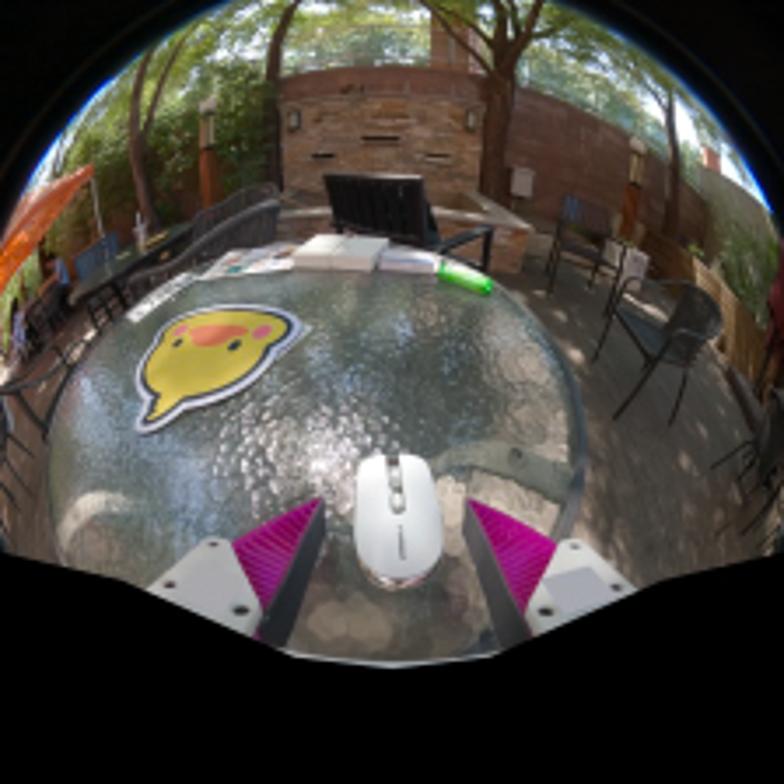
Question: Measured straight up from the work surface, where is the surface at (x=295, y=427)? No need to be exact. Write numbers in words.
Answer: zero centimetres

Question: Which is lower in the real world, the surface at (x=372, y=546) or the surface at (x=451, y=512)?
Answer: the surface at (x=451, y=512)

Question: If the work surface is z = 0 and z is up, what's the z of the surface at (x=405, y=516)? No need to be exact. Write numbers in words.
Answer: two centimetres

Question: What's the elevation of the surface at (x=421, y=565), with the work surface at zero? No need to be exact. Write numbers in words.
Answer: two centimetres

